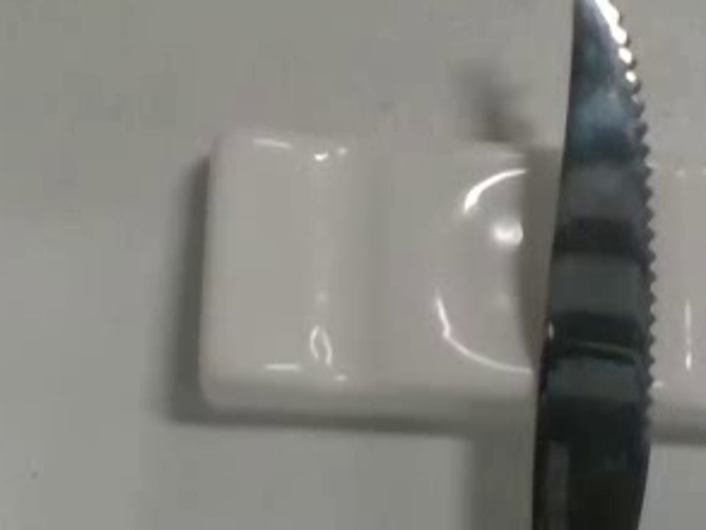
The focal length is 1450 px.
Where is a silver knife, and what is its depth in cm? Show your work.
Position in the image: (596, 360)
Edges: (537, 456), (647, 461)
Span in the image = √((647 - 537)² + (461 - 456)²) = 110 px
True span ≈ 1.7 cm
Distance = focal length · true span / span in the image = 1450 · 1.7 / 110 = 22.4 cm
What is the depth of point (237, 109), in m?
0.241
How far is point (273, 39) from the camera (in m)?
0.242
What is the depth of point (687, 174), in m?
0.232
